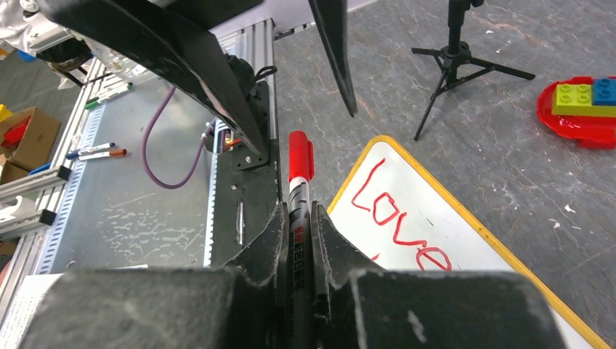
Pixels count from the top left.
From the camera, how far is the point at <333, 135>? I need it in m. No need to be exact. 0.52 meters
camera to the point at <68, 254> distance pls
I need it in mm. 587 millimeters
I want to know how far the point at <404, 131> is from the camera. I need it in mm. 476 millimeters
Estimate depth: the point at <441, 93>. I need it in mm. 471 millimeters
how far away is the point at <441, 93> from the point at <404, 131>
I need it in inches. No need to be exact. 3 inches
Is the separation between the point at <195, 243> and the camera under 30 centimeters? nope
